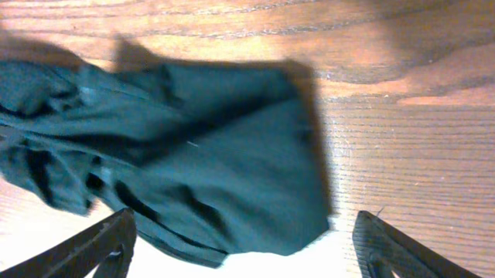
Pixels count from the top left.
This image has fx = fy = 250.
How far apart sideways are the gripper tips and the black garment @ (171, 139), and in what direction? Roughly 0.062 meters left.
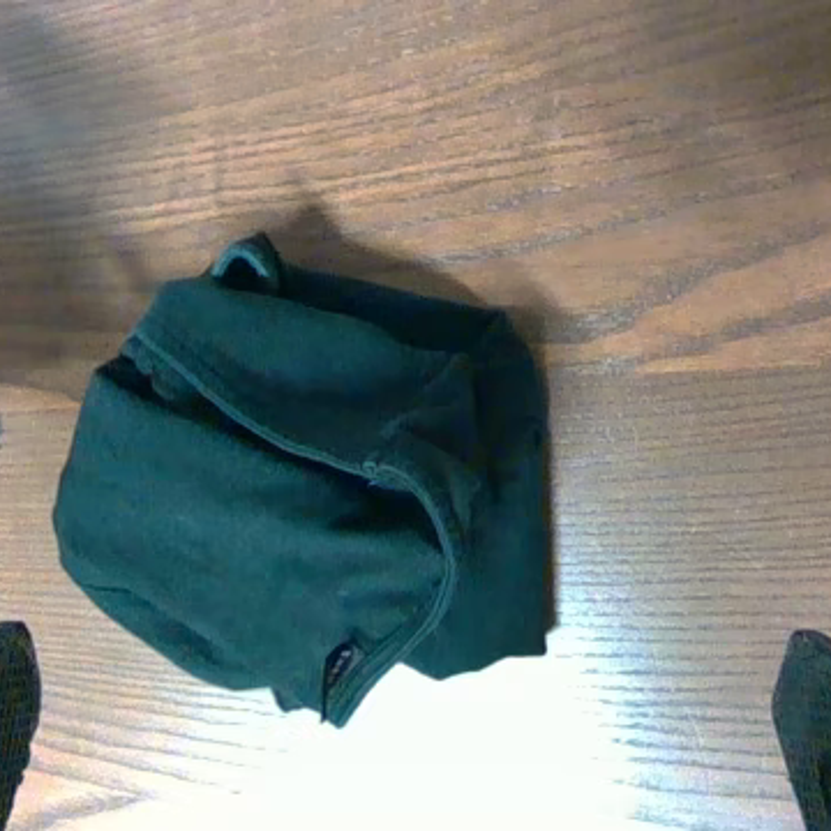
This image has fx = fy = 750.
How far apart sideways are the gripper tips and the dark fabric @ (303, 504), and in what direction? Roughly 0.033 meters left.
